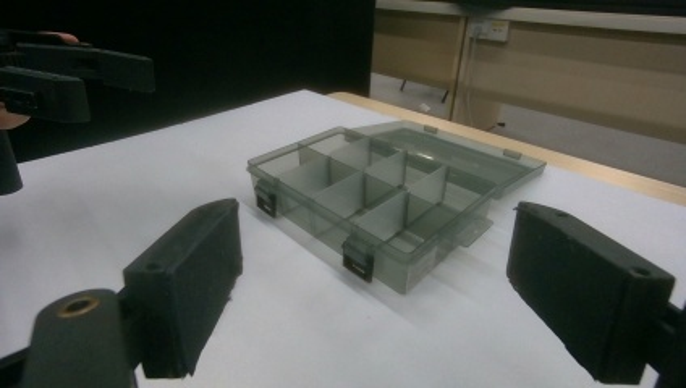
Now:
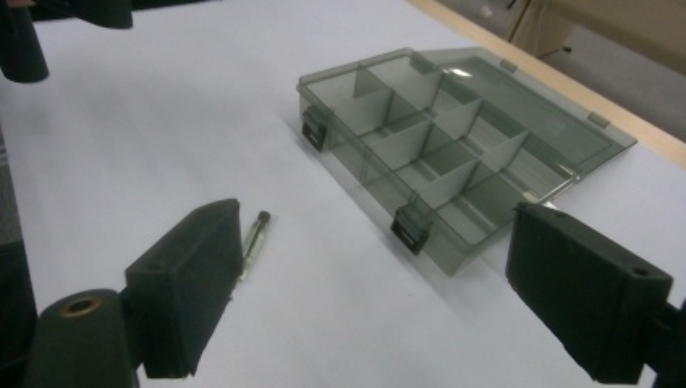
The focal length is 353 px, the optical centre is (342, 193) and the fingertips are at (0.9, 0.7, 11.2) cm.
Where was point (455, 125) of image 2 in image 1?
[388, 175]
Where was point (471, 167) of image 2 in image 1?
[402, 200]
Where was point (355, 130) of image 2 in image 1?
[299, 190]
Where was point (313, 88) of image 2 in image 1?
[262, 167]
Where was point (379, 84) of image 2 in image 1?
[317, 155]
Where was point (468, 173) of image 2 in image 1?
[403, 207]
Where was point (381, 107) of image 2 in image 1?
[322, 172]
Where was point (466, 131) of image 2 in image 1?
[402, 181]
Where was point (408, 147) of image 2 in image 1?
[350, 198]
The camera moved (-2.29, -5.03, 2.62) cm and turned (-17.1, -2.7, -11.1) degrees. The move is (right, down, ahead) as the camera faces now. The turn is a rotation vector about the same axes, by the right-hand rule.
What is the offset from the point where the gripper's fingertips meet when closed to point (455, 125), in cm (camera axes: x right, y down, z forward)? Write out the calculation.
Same point in image 1: (388, 175)
Lens distortion: small
Without the rotation = (388, 175) rotated by (17.1, 2.7, 11.1) degrees = (422, 76)
Parallax in y = 76 - 125 = -49 px
Pixels from centre = 76 - 193 = -117 px
Depth = (focal length * move down - pixels from centre * move ahead) / parallax = (353 * (-5.03) - (-117) * 2.62) / (-49) = (-1775.59 - (-306.54)) / (-49) = -1469.05 / (-49) = 30.0 cm
Right of the camera = (x - centre x) * depth / focal length = (455 - 342) * 30.0 / 353 = 9.6 cm
Down from the camera = (y - centre y) * depth / focal length = (125 - 193) * 30.0 / 353 = -5.8 cm
From the fingertips = (right, down, depth) - fingertips = (9.6, -5.8, 30.0) - (0.9, 0.7, 11.2) = (8.7, -6.5, 18.8) cm
Between the fingers? no
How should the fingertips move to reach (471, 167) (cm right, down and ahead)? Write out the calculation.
Same point in image 1: (402, 200)
Lens distortion: small
Without the rotation = (402, 200) rotated by (17.1, 2.7, 11.1) degrees = (430, 106)
Parallax in y = 106 - 167 = -61 px
Pixels from centre = 106 - 193 = -87 px
Depth = (focal length * move down - pixels from centre * move ahead) / parallax = (353 * (-5.03) - (-87) * 2.62) / (-61) = (-1775.59 - (-227.94)) / (-61) = -1547.65 / (-61) = 25.4 cm
Right of the camera = (x - centre x) * depth / focal length = (471 - 342) * 25.4 / 353 = 9.3 cm
Down from the camera = (y - centre y) * depth / focal length = (167 - 193) * 25.4 / 353 = -1.9 cm
From the fingertips = (right, down, depth) - fingertips = (9.3, -1.9, 25.4) - (0.9, 0.7, 11.2) = (8.4, -2.6, 14.2) cm
Between the fingers? no
